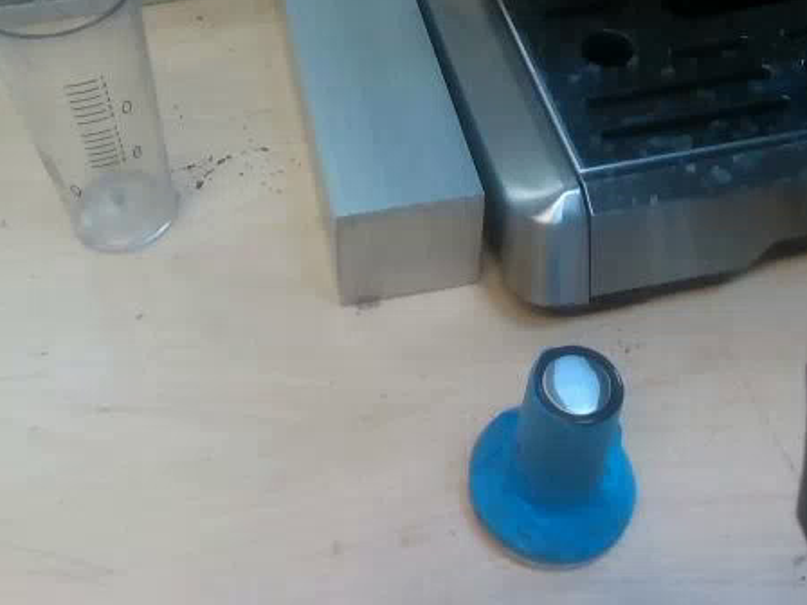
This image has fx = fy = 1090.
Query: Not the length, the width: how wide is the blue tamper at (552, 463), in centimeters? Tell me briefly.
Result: Just about 4.8 cm.
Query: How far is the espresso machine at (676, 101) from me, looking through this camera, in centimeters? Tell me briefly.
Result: 37.4 cm from the camera.
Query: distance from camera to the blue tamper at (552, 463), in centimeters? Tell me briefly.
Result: It's roughly 30.2 cm from the lens.
